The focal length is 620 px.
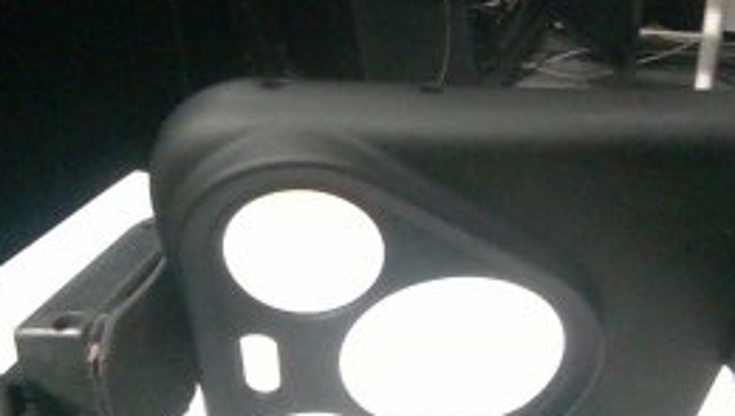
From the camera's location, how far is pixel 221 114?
0.069 metres

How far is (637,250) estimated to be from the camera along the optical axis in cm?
7.4

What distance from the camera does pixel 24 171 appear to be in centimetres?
115.4

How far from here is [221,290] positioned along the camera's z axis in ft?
0.247

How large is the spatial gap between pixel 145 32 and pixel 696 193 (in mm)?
1437

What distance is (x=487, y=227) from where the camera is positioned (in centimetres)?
7.1

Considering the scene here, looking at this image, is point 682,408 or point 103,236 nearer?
point 682,408

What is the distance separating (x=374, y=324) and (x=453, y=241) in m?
0.016

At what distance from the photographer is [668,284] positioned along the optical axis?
0.249ft

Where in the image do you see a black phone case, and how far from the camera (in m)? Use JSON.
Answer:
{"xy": [476, 321], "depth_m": 0.077}

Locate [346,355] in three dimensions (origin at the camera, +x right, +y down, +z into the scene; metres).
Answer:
(-0.003, 0.019, 0.080)

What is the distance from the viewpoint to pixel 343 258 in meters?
0.073

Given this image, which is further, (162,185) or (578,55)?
(578,55)

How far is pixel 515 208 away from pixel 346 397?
0.035m

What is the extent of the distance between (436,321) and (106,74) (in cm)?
135.8

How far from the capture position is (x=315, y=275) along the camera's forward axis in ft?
0.243

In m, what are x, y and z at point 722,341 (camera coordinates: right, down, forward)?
(0.048, 0.018, 0.081)

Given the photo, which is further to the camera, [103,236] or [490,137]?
[103,236]
